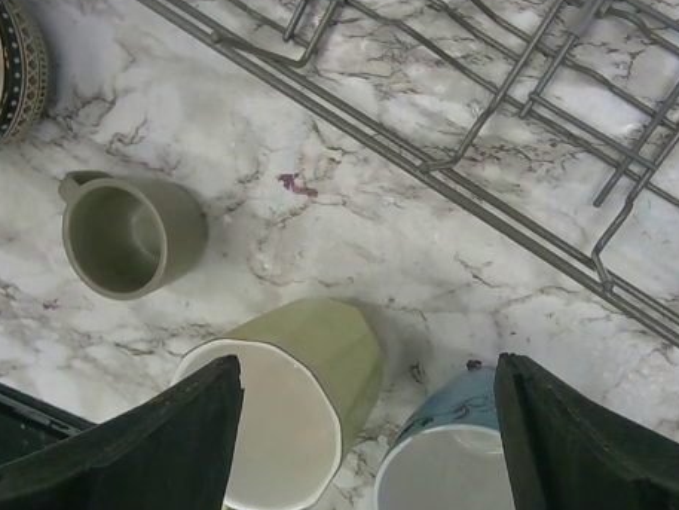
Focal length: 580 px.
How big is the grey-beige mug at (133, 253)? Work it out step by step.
True size ≈ 6.5 cm
Endpoints: (133, 179), (133, 298)
Apparent size = 298 − 179 = 119 px
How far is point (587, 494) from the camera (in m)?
0.084
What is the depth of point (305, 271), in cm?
35.1
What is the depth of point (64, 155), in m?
0.372
